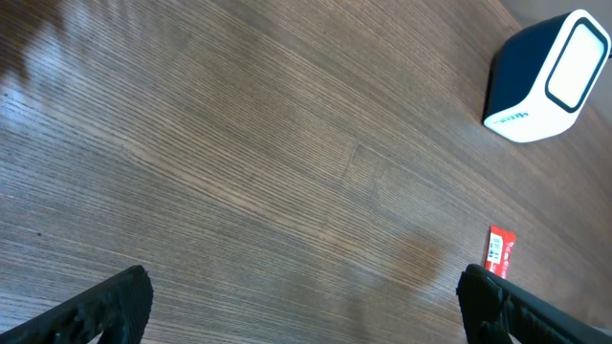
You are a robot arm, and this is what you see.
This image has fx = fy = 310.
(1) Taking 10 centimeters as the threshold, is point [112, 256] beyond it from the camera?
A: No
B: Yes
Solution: B
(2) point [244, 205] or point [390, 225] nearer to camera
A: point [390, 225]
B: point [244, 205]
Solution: B
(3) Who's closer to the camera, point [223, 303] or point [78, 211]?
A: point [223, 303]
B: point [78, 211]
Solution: B
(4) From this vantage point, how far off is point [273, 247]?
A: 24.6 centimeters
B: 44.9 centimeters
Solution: A
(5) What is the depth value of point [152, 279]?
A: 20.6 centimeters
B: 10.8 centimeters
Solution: A
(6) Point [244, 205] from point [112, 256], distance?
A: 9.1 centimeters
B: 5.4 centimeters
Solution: A
